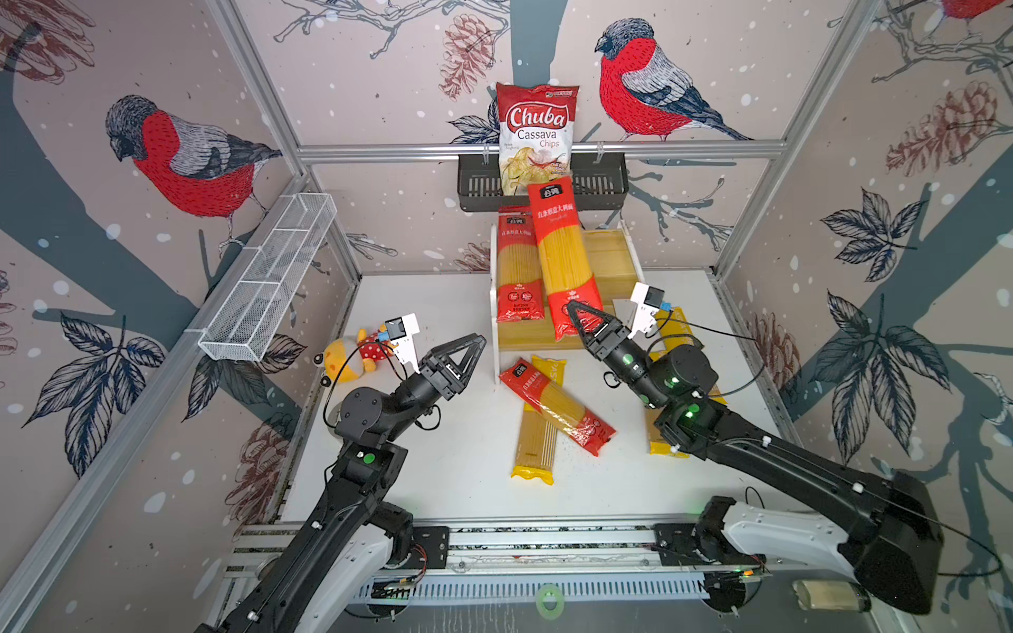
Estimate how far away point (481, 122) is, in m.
0.931
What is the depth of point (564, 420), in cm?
87.8
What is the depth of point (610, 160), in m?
0.944
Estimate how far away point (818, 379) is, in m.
0.871
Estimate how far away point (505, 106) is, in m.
0.849
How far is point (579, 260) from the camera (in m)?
0.642
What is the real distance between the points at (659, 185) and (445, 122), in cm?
58.9
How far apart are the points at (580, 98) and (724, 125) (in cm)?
36.4
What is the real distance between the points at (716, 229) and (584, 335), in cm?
80.9
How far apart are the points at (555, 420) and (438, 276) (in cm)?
62.4
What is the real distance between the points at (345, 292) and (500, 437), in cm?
72.2
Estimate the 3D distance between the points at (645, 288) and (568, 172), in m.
0.421
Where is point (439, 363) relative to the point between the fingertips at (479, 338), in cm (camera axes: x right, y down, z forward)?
-5.0, 2.9, -7.3
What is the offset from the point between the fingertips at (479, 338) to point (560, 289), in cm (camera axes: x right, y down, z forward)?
13.2, -7.9, 1.1
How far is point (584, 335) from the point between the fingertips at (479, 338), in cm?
16.8
